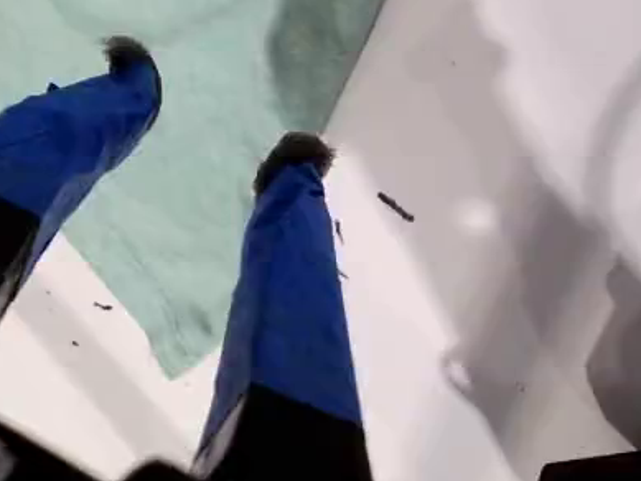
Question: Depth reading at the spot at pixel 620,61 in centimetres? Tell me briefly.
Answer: The spot at pixel 620,61 sits about 23.1 cm away.

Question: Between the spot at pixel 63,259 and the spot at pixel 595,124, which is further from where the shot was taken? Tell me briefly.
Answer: the spot at pixel 63,259

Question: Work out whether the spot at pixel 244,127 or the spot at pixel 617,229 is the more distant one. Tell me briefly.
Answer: That would be the spot at pixel 244,127.

